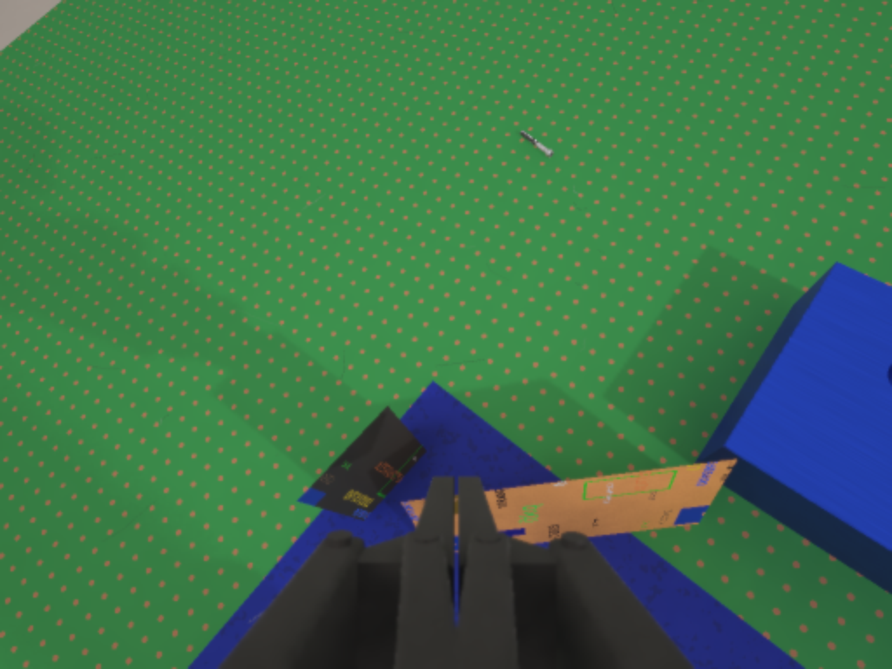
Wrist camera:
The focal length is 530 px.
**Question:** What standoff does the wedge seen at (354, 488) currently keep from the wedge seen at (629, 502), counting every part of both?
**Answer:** approximately 0.9 inches

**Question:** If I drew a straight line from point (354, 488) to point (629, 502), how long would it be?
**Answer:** approximately 4.2 inches

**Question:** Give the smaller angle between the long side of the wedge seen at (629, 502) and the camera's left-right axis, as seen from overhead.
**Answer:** approximately 6°

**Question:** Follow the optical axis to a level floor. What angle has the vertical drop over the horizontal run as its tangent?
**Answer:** approximately 65°

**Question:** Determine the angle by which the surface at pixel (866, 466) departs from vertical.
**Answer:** approximately 90°

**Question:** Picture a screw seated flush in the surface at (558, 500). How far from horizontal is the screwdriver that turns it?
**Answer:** approximately 14°

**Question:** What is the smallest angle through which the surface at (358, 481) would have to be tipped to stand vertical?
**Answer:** approximately 0°

